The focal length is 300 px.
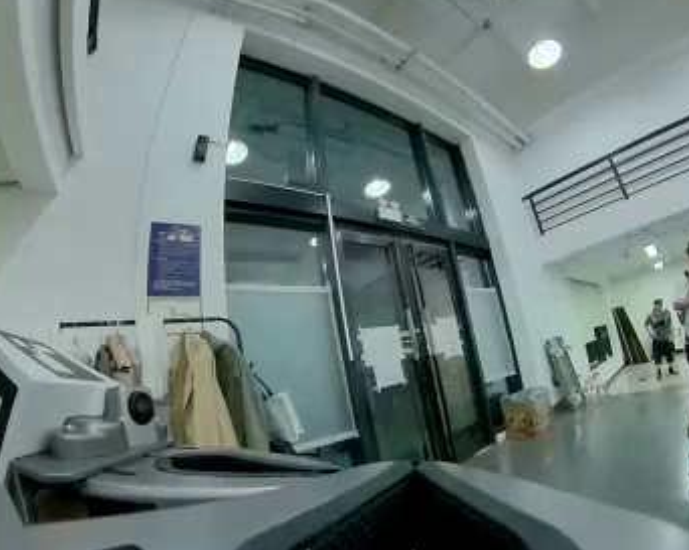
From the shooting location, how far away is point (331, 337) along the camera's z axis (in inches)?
100.08

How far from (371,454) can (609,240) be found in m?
4.58

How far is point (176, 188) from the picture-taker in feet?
6.42

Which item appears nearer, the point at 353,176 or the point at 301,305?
the point at 301,305

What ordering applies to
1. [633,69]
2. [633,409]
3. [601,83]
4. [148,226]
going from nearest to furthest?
[148,226]
[633,409]
[633,69]
[601,83]

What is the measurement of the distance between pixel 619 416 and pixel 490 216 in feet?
10.71

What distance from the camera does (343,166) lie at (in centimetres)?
337.1

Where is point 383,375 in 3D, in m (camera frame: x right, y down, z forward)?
(0.329, 0.892, 2.601)

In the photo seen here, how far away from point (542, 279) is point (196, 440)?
198.14 inches

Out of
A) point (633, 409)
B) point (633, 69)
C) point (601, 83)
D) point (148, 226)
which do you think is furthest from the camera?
point (601, 83)

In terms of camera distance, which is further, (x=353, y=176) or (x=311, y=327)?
(x=353, y=176)

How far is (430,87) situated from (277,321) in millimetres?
3814

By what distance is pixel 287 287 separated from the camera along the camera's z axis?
8.281ft

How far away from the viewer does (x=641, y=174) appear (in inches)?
125.30

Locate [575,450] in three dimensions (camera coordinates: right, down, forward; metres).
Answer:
(2.072, 1.602, 1.993)

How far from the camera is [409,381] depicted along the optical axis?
271.2cm

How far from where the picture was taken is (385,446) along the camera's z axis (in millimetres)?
2345

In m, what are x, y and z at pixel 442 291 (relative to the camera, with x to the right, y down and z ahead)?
(1.115, 0.172, 3.391)

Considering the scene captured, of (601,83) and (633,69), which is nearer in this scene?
(633,69)

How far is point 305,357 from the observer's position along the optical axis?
7.766 ft

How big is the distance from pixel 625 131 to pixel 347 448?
5.83 metres

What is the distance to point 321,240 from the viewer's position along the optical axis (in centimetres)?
285.1

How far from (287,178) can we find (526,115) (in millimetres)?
4687
